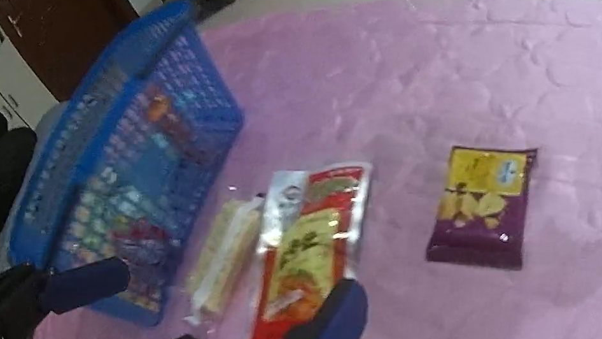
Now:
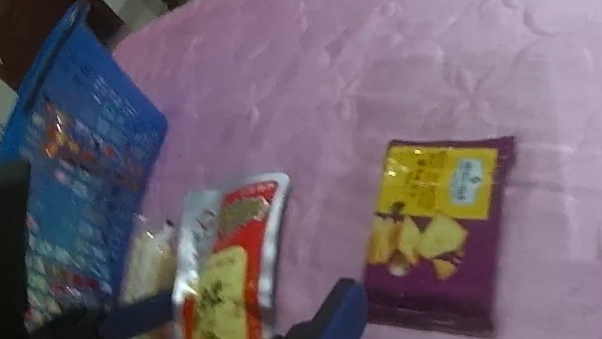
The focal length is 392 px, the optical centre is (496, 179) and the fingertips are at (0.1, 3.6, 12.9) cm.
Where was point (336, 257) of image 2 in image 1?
[411, 218]
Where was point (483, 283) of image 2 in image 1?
[517, 233]
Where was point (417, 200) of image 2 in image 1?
[474, 182]
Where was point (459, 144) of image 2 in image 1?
[502, 151]
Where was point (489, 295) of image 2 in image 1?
[520, 241]
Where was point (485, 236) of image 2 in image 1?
[519, 205]
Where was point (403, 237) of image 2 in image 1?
[464, 204]
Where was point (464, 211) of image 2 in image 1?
[506, 190]
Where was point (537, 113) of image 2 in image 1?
[553, 135]
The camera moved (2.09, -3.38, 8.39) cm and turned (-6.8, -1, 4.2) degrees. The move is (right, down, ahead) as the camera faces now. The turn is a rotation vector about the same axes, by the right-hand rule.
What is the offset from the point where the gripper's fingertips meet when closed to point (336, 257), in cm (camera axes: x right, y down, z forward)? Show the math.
Match in image 1: (411, 218)
Lens distortion: too large to triangulate
Depth by eye ≈ 15.6 cm
Right of the camera ≈ -6.9 cm
Down from the camera ≈ 3.3 cm
From the fingertips = (right, down, depth) - fingertips = (-6.9, 3.3, 15.6) - (0.1, 3.6, 12.9) = (-7.0, -0.3, 2.7) cm
Between the fingers? no
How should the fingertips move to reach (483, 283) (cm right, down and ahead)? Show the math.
Match in image 1: (517, 233)
Lens distortion: small
Corrected for the turn = (517, 233) rotated by (6.8, 1, -4.2) degrees = (526, 184)
Parallax in y = 184 - 283 = -99 px
Pixels from centre = 184 - 179 = 5 px
Depth = (focal length × move down - pixels from centre × move ahead) / parallax = (392 × (-3.38) - 5 × 8.39) / (-99) = (-1324.96 - 41.95) / (-99) = -1366.91 / (-99) = 13.8 cm
Right of the camera = (x - centre x) × depth / focal length = (483 - 496) × 13.8 / 392 = -0.5 cm
Down from the camera = (y - centre y) × depth / focal length = (283 - 179) × 13.8 / 392 = 3.7 cm
From the fingertips = (right, down, depth) - fingertips = (-0.5, 3.7, 13.8) - (0.1, 3.6, 12.9) = (-0.6, 0.1, 0.9) cm
Between the fingers? maybe
